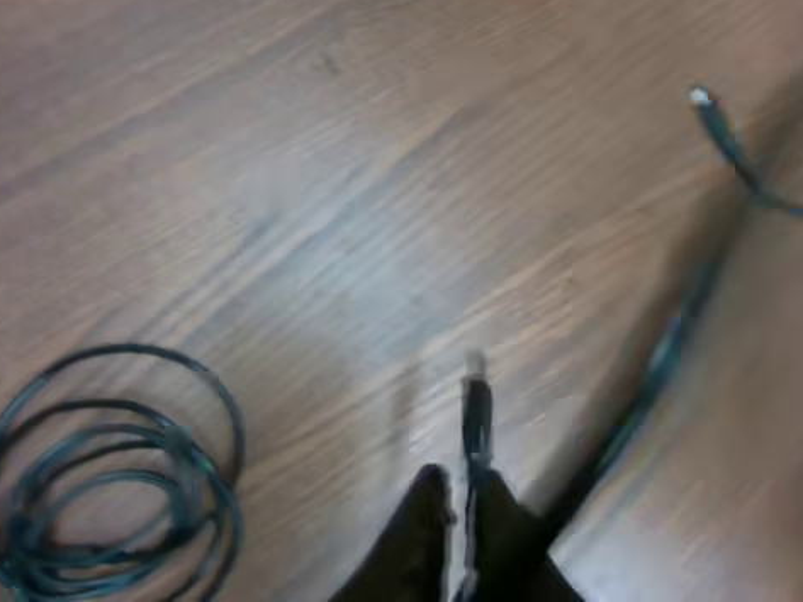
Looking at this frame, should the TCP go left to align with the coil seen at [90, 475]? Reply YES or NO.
YES
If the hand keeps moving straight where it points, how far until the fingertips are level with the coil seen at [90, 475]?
approx. 6 inches
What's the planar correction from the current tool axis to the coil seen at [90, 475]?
8 inches left, 6 inches down
